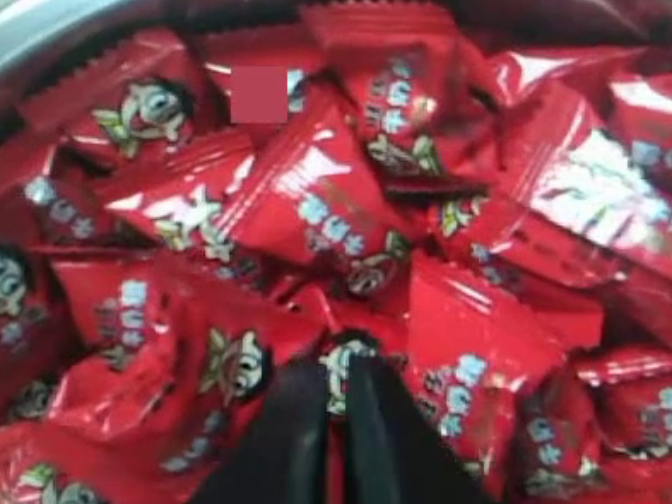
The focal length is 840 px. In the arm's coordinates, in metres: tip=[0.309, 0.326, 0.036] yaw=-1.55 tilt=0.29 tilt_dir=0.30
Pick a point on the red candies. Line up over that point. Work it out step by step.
Red candies: pixel (312, 204)
Where the gripper would land: (347, 370)
Gap right in the picture ~ -0.007 m
Gap up in the picture ~ 0.027 m
Picture right, in the arm's axes = (cos(yaw), sin(yaw)) = (cos(-1.55), sin(-1.55)) = (0.021, -1.000)
Picture up, in the arm's axes = (-sin(yaw), cos(yaw)) = (1.000, 0.021)
Move = gap right * picture right + gap up * picture up = -0.007 * (0.021, -1.000) + 0.027 * (1.000, 0.021) = (0.027, 0.008) m
Goal = tip + move = (0.309, 0.326) + (0.027, 0.008) = (0.336, 0.334) m
Length of the move = sqrt(0.027**2 + 0.008**2) = 0.028 m
Lined up before the move (within 0.02 m)? 0.028 >= 0.02, so no
